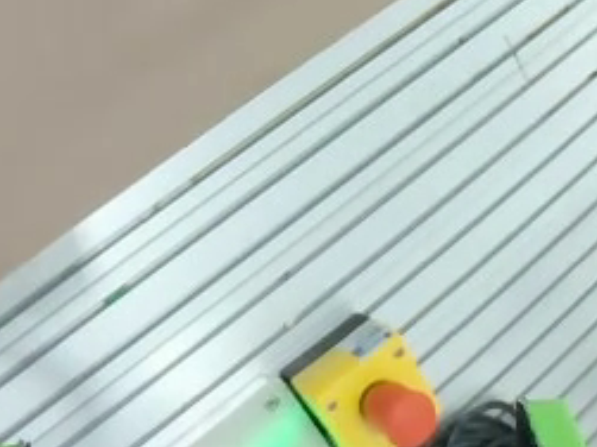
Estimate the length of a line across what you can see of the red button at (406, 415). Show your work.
Actual size ≈ 5.1 cm
Endpoints: (372, 385), (431, 437)
Size in the image = √((431 - 372)² + (437 - 385)²) = 79 px
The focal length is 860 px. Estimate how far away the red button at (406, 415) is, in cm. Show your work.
Distance from the camera = focal length · actual size / size in the image = 860 · 5.1 / 79 = 55.5 cm
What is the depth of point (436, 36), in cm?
61.1
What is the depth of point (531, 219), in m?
0.66
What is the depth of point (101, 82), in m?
0.39
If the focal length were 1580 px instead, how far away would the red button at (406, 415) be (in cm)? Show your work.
Distance from the camera = focal length · actual size / size in the image = 1580 · 5.1 / 79 = 102.0 cm
